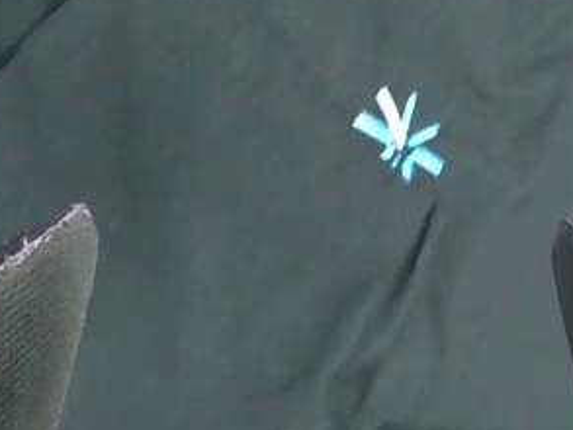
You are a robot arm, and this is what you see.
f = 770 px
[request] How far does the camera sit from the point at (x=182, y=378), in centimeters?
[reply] Estimated at 31.4 cm.
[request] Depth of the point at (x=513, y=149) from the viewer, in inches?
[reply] Depth: 15.3 in.
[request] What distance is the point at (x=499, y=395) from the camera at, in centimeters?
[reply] 39.6 cm or so.
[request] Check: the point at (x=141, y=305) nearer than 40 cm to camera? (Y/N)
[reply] Y
